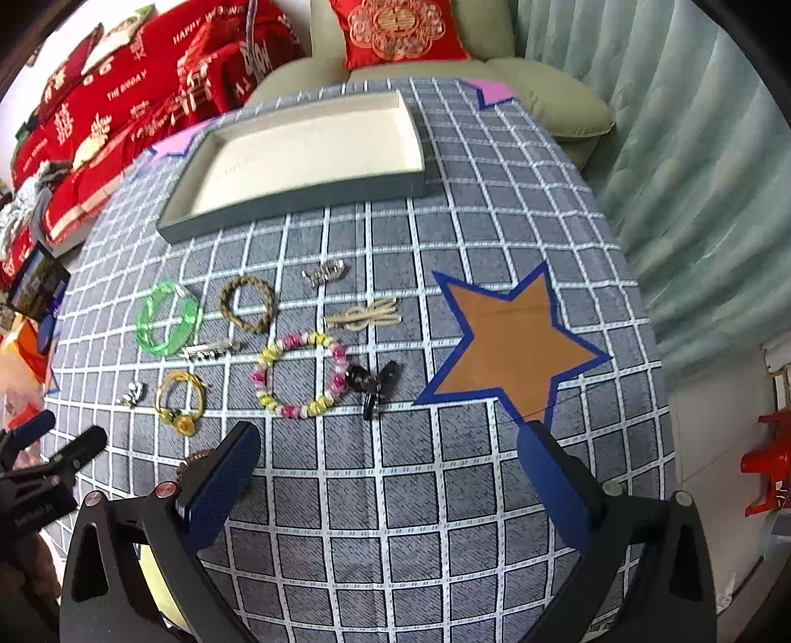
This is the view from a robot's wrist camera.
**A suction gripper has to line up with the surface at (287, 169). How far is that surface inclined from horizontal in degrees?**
0 degrees.

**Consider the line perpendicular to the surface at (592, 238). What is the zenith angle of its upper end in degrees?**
0 degrees.

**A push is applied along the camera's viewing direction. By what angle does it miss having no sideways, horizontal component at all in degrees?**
24 degrees.

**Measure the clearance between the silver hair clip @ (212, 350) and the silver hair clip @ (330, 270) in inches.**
3 inches.

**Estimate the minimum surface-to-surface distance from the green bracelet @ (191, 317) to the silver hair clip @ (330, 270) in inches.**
4 inches.

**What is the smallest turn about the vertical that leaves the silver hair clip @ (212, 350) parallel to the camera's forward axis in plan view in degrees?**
85 degrees.

